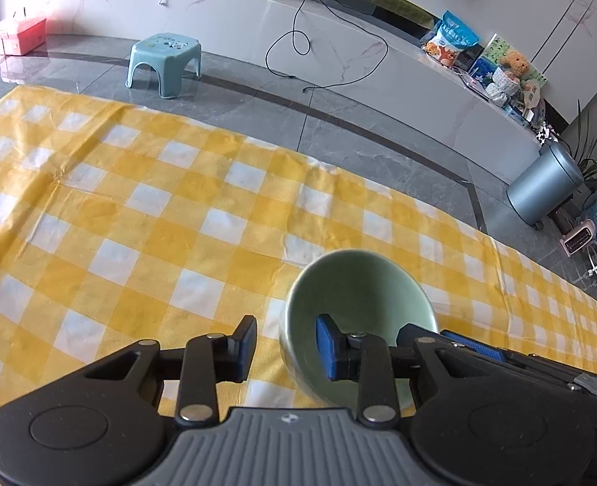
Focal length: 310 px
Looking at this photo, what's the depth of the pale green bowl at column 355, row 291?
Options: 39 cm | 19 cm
19 cm
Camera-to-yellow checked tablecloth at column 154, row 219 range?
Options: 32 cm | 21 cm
21 cm
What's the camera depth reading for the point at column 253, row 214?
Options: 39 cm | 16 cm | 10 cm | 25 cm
25 cm
